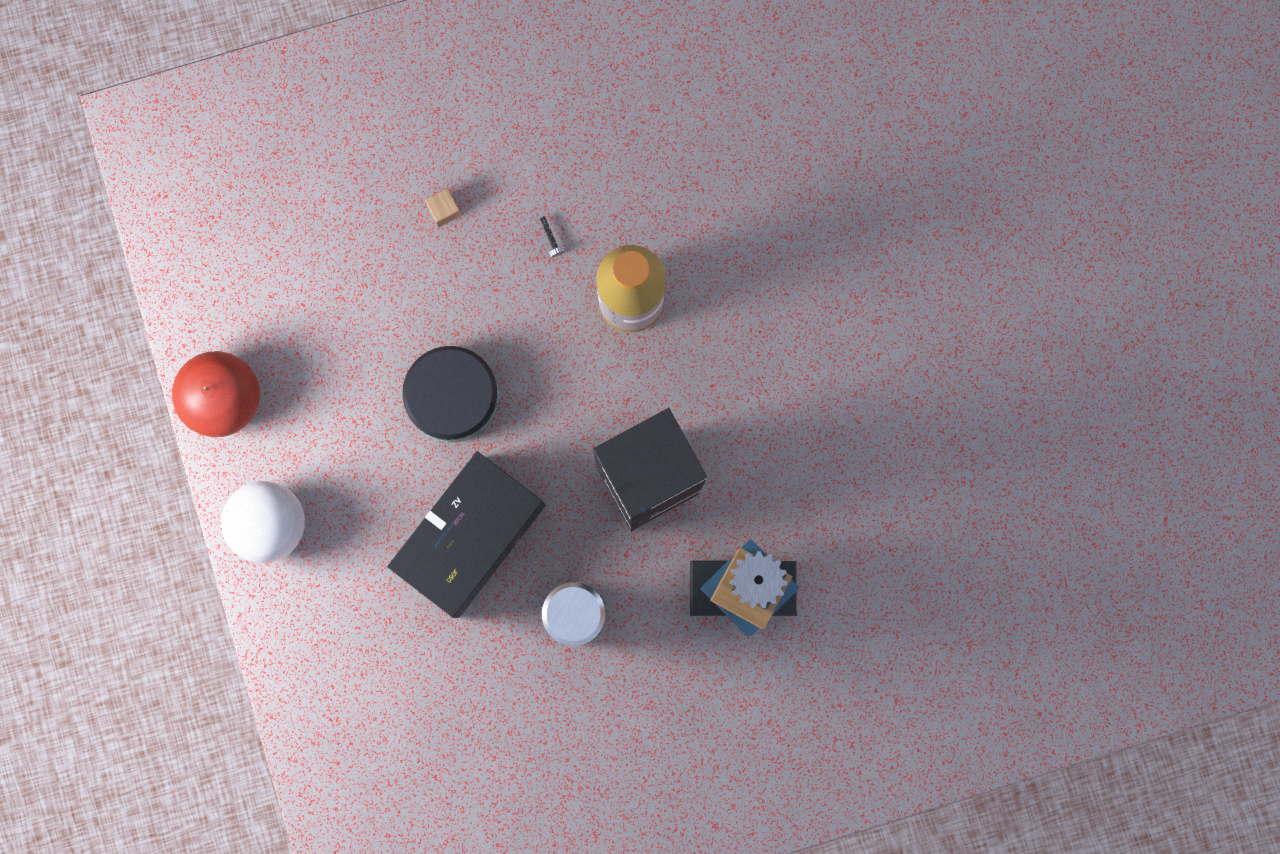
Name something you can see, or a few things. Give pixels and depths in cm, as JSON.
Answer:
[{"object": "gear", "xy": [768, 580], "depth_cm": 152.0}, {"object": "box", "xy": [649, 469], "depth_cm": 150.2}]

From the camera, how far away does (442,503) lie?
164.2cm

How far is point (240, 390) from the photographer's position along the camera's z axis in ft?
5.42

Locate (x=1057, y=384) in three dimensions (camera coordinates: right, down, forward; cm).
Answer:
(38.2, -3.9, 171.8)

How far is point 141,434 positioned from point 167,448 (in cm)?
3.8

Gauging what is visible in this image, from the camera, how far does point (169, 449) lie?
2.38 meters

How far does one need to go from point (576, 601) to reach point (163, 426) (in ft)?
3.28

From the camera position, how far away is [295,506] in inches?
65.10

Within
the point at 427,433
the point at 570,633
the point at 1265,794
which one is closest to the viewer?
the point at 570,633

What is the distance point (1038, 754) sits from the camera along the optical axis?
5.523 ft

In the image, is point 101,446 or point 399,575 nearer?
point 399,575

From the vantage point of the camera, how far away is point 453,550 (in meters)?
1.64

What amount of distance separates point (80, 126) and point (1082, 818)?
154.7 cm

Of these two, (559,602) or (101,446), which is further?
(101,446)

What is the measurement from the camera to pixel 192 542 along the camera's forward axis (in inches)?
93.20

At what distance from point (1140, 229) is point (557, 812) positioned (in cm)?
75.4

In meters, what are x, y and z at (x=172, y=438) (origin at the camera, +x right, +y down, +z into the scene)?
(-0.593, 0.015, 2.381)

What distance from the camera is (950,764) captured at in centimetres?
168.2
